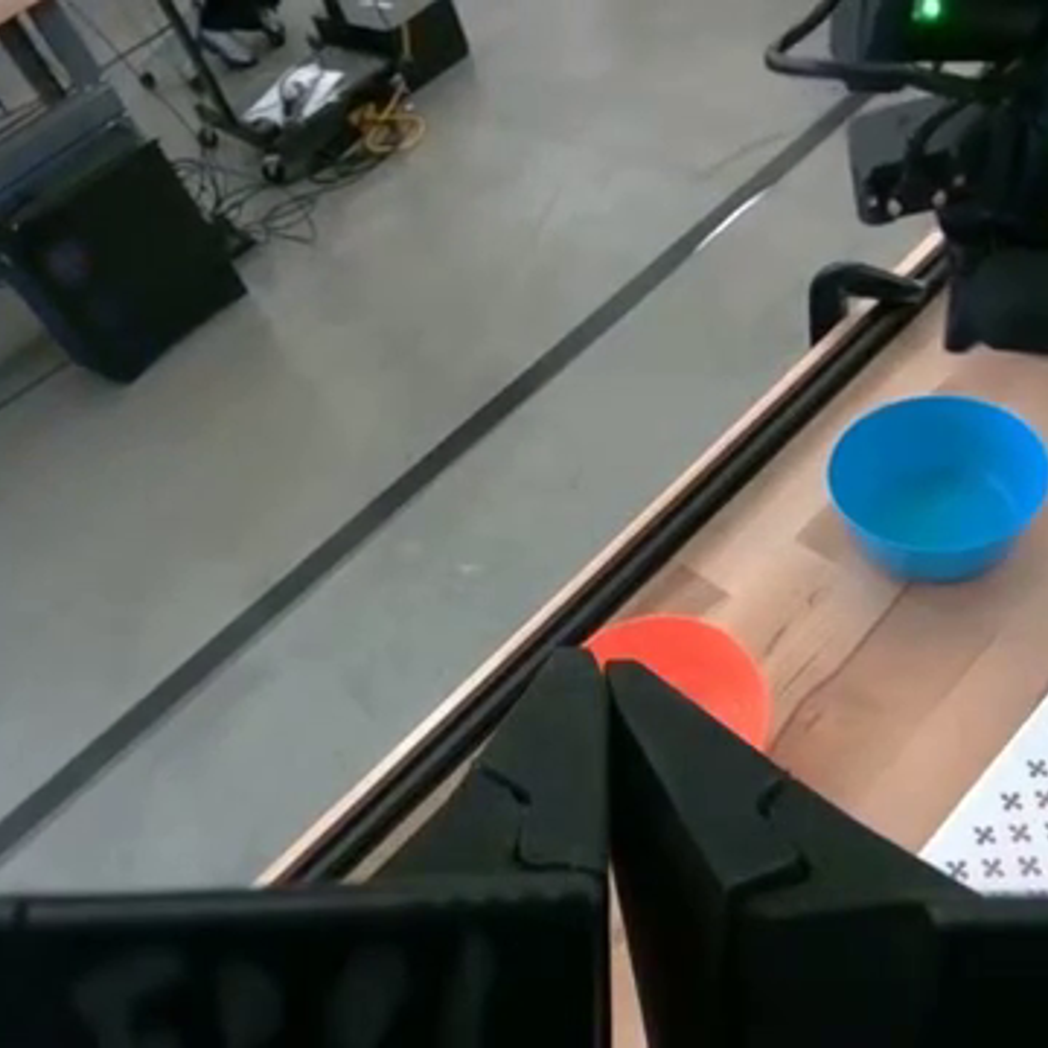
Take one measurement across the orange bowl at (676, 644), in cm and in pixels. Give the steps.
True size: about 9.4 cm
Edges: (618, 623), (769, 704)
Apparent size = sqrt((769 - 618)^2 + (704 - 623)^2) = 171 px
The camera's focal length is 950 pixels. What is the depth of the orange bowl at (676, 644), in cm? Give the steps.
Distance from the camera = focal length * true size / apparent size = 950 * 9.4 / 171 = 52.2 cm
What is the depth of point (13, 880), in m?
1.65
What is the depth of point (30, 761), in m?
1.81
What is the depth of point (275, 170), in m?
3.01
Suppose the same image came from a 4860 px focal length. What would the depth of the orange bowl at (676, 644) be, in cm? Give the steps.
Distance from the camera = focal length * true size / apparent size = 4860 * 9.4 / 171 = 267.2 cm
